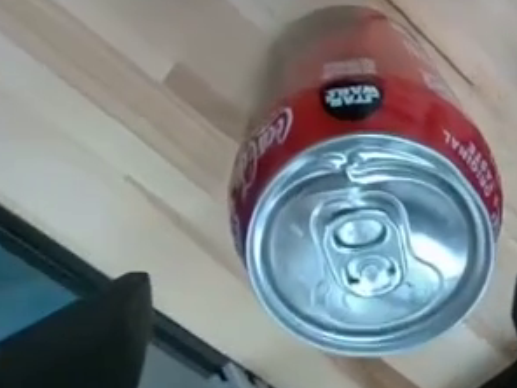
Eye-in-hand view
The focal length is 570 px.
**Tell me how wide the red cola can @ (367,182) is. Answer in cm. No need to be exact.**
6

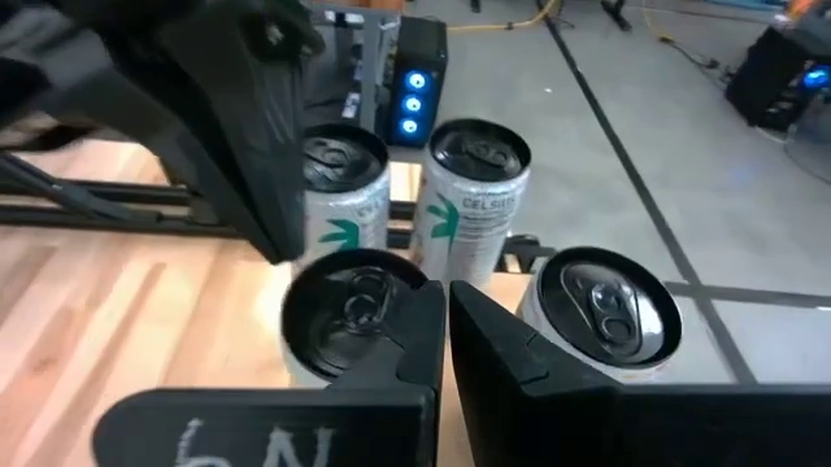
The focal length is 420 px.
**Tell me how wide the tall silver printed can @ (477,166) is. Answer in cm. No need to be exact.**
5

